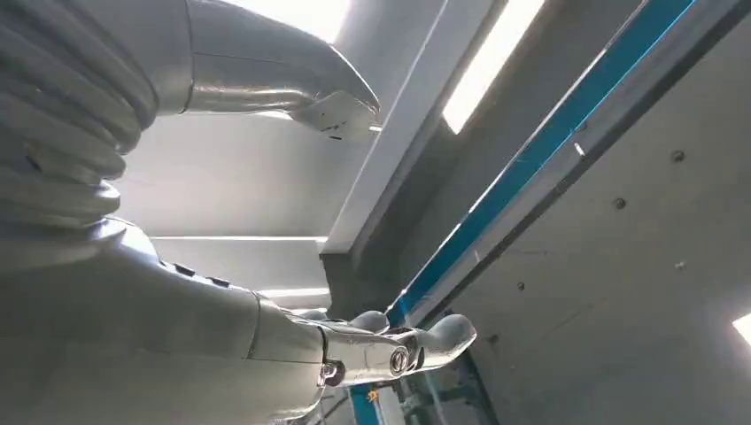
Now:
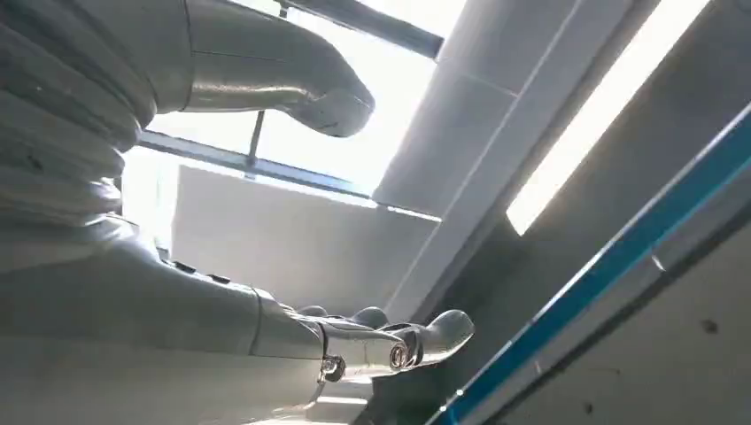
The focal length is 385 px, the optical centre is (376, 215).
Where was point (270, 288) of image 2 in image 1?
[216, 210]
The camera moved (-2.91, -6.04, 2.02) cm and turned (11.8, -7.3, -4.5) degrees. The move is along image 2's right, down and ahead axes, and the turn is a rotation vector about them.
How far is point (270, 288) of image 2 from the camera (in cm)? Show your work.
Match in image 1: (216, 210)
Lens distortion: small
Without the rotation = (216, 210) rotated by (-11.8, 7.3, 4.5) degrees = (267, 278)
Shift in y = 278 - 288 = -10 px
Pixels from centre = 278 - 215 = 63 px
Depth = (focal length × move down - pixels from centre × move ahead) / shift = (385 × (-6.04) - 63 × 2.02) / (-10) = (-2325.4 - 127.26) / (-10) = -2452.66 / (-10) = 245.3 cm
